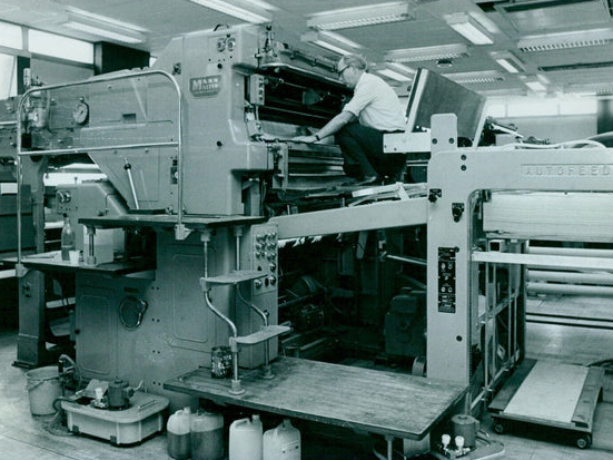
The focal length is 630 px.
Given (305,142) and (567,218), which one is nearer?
(567,218)

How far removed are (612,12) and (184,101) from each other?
6.69 m

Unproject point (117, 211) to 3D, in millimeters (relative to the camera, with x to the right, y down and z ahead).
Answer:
(-1209, -120, 4083)

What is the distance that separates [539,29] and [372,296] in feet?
20.0

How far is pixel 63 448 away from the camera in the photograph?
353 centimetres

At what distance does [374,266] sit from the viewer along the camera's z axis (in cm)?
487

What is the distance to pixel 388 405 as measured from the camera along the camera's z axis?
298 cm

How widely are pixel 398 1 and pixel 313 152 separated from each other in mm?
4217

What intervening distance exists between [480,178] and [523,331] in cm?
236

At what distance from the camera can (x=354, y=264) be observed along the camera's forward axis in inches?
192

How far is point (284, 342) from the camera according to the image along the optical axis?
4.41 m

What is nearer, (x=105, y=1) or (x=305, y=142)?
(x=305, y=142)

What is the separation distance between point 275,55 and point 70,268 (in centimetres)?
179

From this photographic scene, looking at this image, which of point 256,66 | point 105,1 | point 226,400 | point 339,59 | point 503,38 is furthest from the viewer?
point 503,38

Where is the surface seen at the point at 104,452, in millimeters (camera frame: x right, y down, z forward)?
(-1114, 1226, 3476)

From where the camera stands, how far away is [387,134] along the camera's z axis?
13.5 ft

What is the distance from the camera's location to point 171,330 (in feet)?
12.7

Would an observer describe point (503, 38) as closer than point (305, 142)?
No

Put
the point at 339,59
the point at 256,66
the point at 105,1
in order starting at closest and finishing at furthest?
the point at 256,66
the point at 339,59
the point at 105,1

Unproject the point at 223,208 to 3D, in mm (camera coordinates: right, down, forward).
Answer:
(-487, -123, 3711)

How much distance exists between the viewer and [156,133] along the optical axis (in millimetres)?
3972

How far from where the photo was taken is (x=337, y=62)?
15.5ft

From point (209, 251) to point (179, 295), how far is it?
0.35 meters
